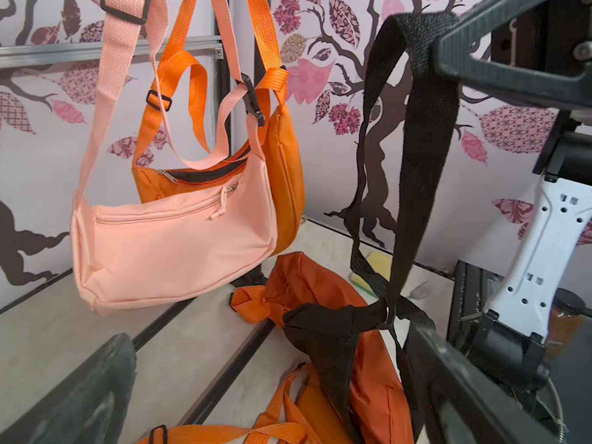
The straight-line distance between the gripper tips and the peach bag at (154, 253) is 30.2 cm.
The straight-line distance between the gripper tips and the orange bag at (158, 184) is 37.9 cm.
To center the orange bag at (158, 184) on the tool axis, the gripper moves 15.8 cm to the left and 11.2 cm down.
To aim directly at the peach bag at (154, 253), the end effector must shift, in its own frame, down.
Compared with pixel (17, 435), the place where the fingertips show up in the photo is higher.
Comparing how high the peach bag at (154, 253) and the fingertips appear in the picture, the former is higher.
